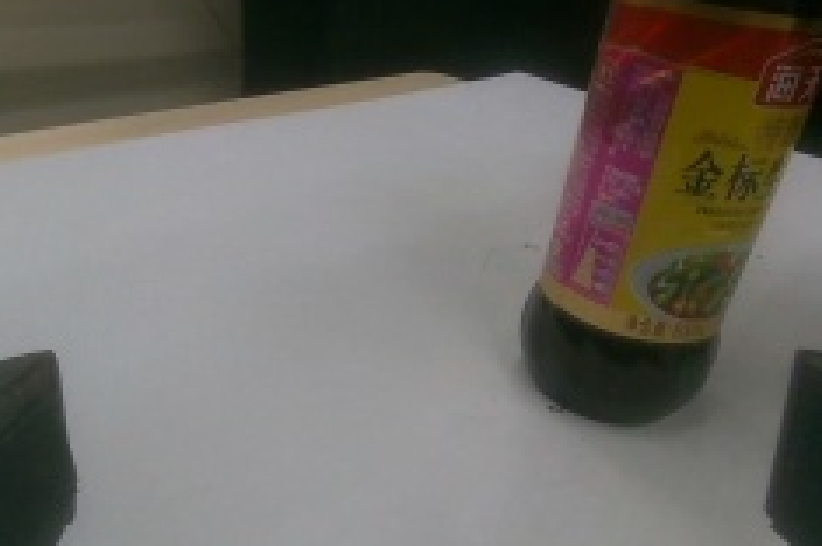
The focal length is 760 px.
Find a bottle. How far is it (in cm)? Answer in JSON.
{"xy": [711, 61], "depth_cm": 19.8}
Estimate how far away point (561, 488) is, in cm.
22.8
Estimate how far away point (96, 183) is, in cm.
39.0
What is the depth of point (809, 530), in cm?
7.9
